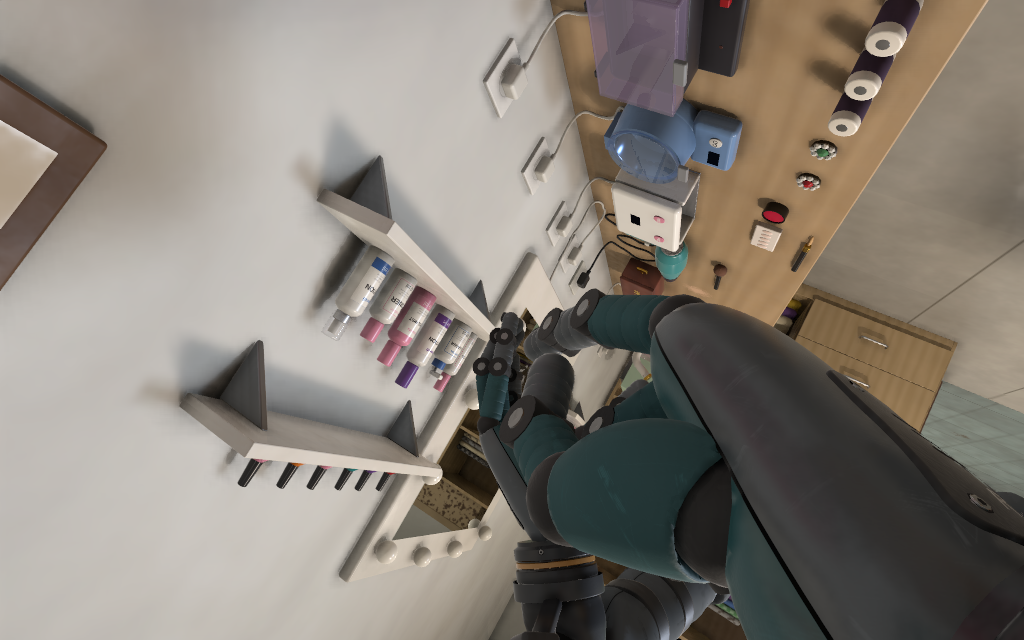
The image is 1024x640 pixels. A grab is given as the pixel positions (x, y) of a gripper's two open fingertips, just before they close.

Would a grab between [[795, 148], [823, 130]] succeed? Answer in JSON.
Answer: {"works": false, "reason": "misses"}

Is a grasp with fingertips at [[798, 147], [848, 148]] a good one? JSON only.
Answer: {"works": true}

